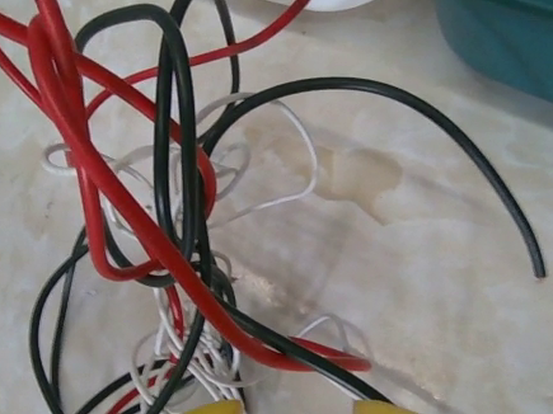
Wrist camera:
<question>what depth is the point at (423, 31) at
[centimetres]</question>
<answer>That's 21.4 centimetres.</answer>
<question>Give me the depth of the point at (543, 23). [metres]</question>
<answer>The camera is 0.133 metres from the point at (543, 23).</answer>
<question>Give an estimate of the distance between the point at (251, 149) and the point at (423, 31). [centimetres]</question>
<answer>Just about 8.9 centimetres.</answer>
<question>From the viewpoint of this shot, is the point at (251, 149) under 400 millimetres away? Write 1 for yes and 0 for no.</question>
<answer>1</answer>
